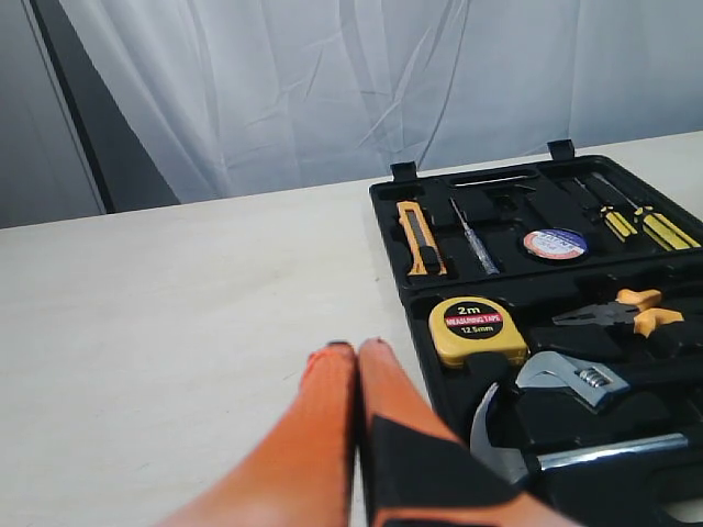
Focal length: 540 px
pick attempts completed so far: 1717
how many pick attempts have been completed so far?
1717 pick attempts have been completed so far.
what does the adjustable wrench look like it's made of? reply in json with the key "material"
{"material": "metal"}
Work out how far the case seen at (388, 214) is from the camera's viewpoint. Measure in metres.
roughly 0.558m
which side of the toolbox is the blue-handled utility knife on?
the utility knife is actually orange, not blue, and it's on the left side of the toolbox.
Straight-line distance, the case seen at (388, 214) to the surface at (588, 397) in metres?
roughly 0.279m
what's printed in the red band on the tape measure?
the words "measuring tape"
